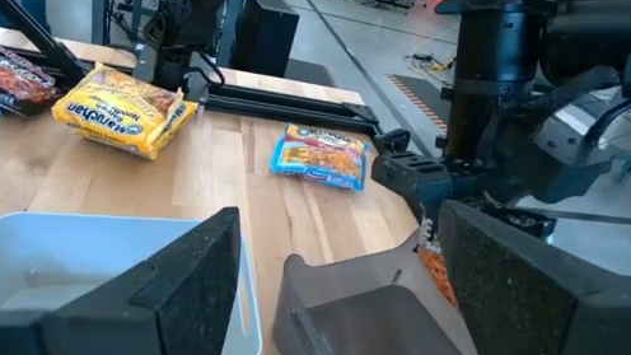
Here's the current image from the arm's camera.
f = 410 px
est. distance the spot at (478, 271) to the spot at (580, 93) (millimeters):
237
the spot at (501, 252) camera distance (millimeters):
79
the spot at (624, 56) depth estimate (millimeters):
255
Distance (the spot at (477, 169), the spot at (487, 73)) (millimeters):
73
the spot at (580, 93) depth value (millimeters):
268
